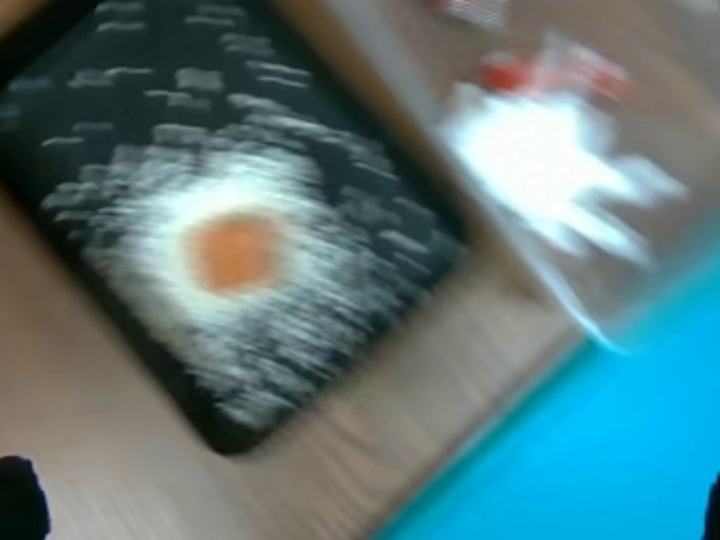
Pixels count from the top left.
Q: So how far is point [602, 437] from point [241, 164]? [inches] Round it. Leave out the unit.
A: 10
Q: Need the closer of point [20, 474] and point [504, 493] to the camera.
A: point [20, 474]
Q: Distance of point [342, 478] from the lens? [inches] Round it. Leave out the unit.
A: 16
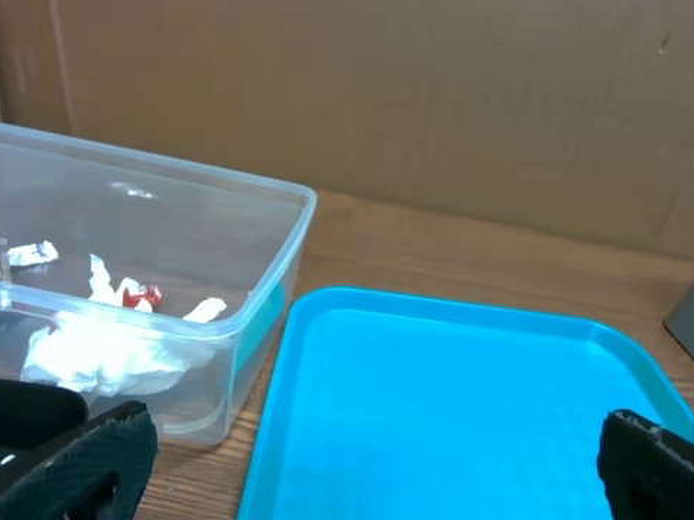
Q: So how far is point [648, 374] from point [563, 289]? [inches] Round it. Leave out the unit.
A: 5
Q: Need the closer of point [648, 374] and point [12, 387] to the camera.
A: point [12, 387]
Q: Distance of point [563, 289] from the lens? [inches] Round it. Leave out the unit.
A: 19
